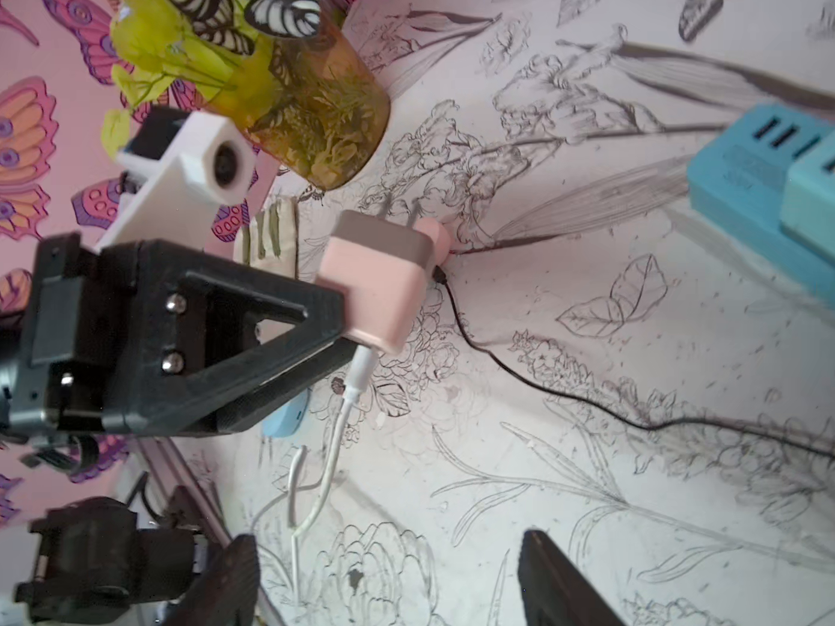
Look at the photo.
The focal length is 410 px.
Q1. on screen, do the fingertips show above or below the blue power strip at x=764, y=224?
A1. below

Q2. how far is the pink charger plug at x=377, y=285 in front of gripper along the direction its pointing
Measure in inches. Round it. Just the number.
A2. 3

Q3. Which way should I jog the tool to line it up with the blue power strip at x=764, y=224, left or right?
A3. right

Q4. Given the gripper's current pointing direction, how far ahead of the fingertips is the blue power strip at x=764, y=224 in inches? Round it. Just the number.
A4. 5

